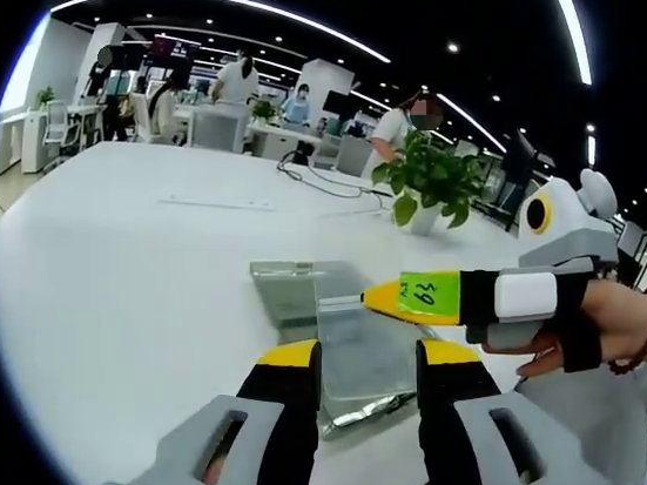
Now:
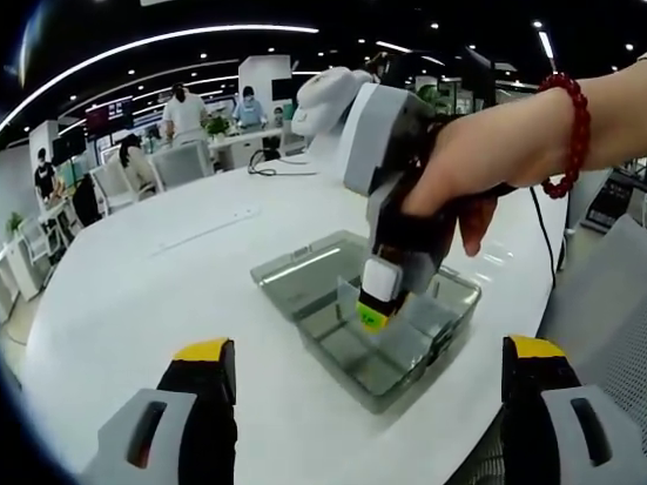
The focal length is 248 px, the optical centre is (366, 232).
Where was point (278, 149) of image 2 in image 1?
[309, 157]
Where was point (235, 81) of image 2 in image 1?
[296, 76]
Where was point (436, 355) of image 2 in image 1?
[399, 406]
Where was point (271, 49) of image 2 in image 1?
[341, 61]
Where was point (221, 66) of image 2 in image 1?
[289, 56]
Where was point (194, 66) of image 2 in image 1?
[266, 44]
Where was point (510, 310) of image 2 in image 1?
hidden
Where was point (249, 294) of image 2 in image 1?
[242, 284]
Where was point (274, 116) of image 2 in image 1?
[316, 124]
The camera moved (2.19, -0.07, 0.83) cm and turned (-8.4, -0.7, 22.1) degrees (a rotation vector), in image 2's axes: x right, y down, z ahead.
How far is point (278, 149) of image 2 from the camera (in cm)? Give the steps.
In image 1: (309, 157)
Lens distortion: too large to triangulate
Depth by eye ≈ 271.8 cm
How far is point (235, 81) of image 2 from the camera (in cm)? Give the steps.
In image 1: (296, 76)
Lens distortion: too large to triangulate
Depth by eye ≈ 449.7 cm
